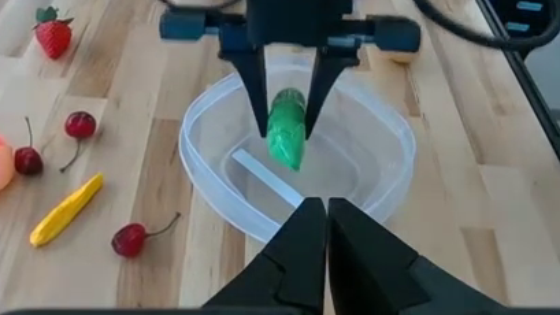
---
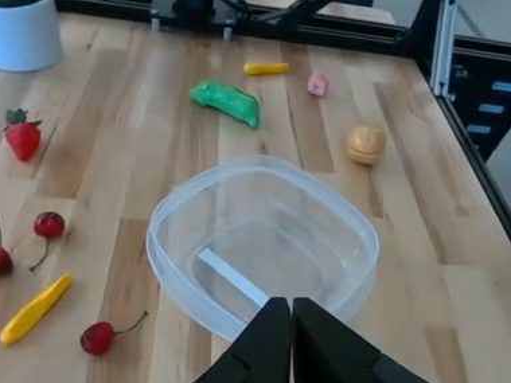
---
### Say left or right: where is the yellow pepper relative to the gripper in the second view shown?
left

